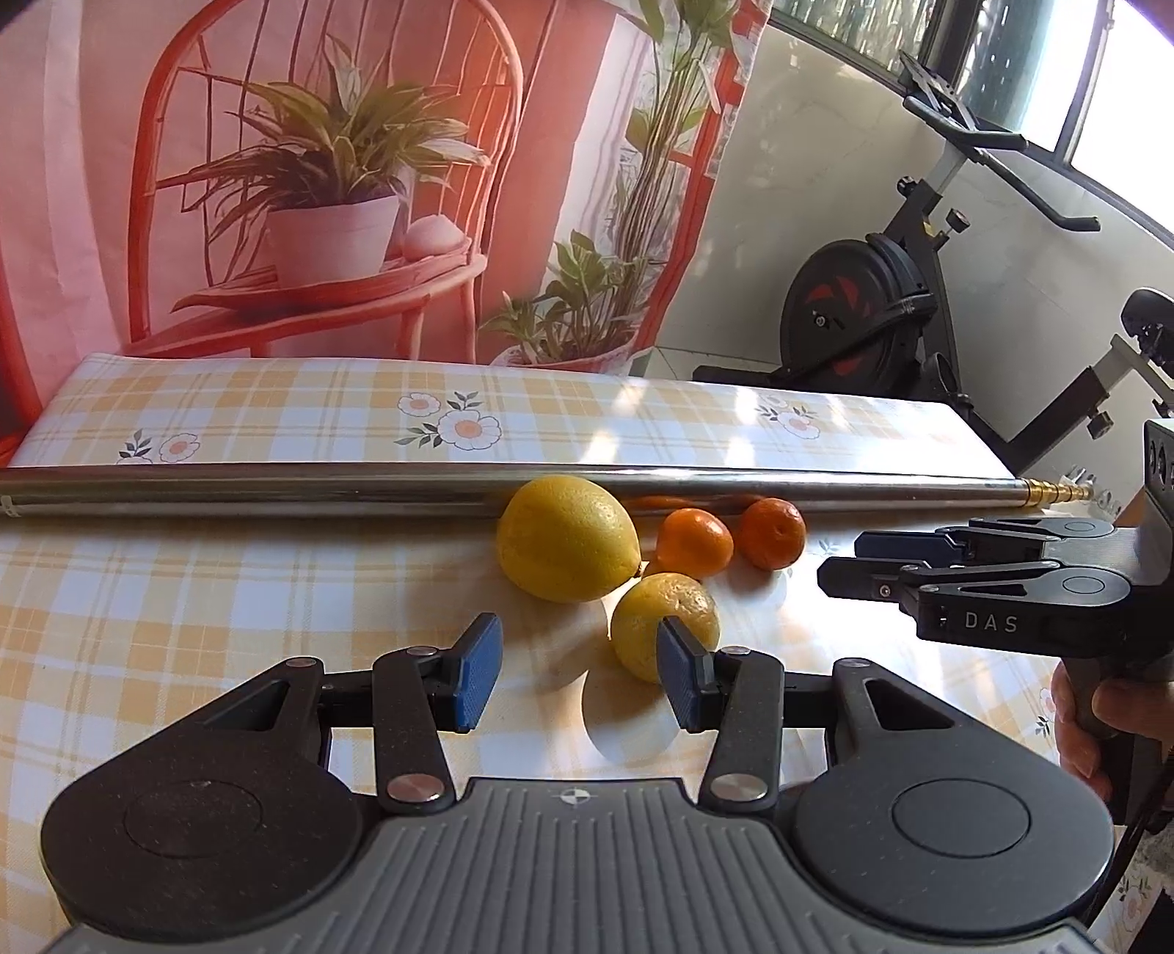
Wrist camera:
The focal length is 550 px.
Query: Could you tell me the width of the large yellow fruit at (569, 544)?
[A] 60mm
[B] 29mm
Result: [A]
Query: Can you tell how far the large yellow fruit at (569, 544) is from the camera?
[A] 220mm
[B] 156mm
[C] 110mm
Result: [A]
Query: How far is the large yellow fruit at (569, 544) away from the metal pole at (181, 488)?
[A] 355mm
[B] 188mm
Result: [B]
